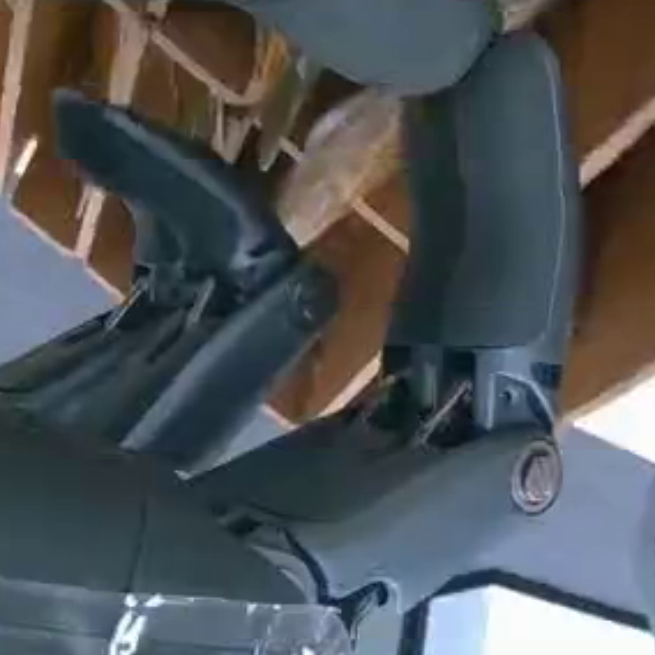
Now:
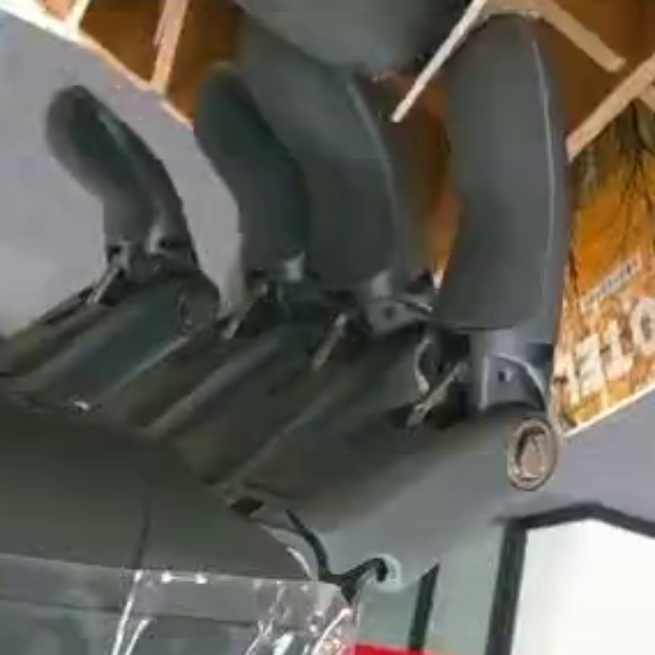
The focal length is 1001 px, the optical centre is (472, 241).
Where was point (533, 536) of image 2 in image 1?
[438, 607]
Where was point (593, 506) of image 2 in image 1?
[497, 572]
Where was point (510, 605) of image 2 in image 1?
out of view
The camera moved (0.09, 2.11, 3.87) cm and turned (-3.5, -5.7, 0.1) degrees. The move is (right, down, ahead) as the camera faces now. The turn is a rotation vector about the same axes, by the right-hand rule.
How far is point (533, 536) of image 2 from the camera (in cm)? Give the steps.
In image 1: (438, 607)
Lens distortion: small
Corrected for the turn = (438, 607) rotated by (3.5, 5.7, -0.1) degrees = (538, 540)
Parallax in x = 538 - 533 = 5 px, too small to triangulate
Depth by eye ≈ 378.7 cm
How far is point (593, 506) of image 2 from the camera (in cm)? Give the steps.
In image 1: (497, 572)
Lens distortion: small
Corrected for the turn = (497, 572) rotated by (3.5, 5.7, -0.1) degrees = (596, 507)
Parallax in x = 596 - 593 = 3 px, too small to triangulate
Depth by eye ≈ 345.2 cm
